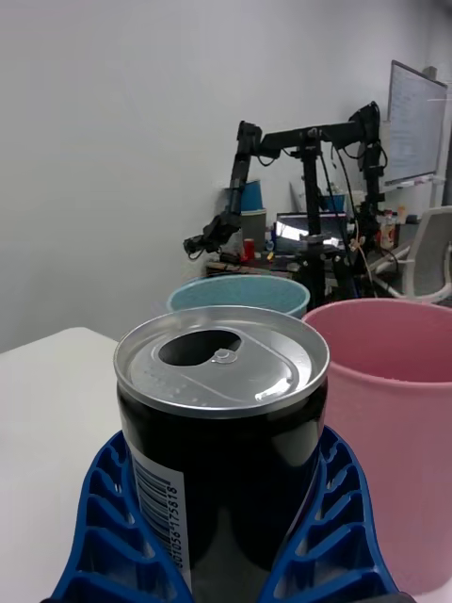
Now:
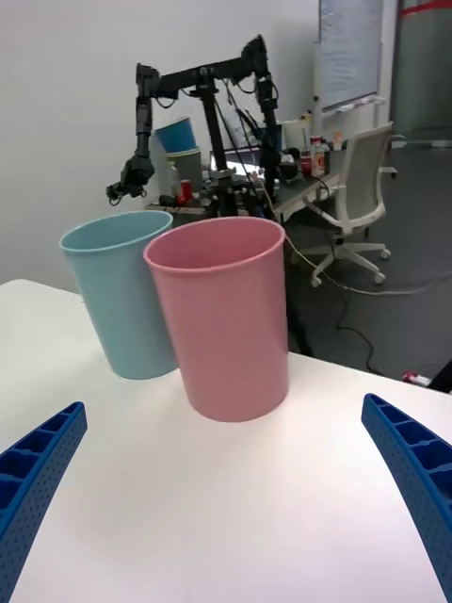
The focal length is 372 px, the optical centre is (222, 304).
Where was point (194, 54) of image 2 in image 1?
[268, 122]
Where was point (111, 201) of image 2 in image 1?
[190, 255]
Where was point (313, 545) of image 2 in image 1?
out of view
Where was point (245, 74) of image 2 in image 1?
[352, 140]
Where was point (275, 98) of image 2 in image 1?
[382, 166]
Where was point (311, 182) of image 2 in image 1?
[381, 253]
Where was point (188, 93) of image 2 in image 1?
[289, 154]
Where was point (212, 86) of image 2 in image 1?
[318, 148]
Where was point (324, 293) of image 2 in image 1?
hidden
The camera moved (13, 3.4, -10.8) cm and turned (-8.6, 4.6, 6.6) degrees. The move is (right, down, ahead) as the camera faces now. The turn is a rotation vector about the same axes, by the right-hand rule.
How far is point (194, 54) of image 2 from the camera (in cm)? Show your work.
Match in image 1: (268, 122)
Lens distortion: too large to triangulate
Depth by eye ≈ 218.8 cm
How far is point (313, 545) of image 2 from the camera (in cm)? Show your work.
Match in image 1: out of view, so can't triangulate
Depth by eye ≈ 33.6 cm
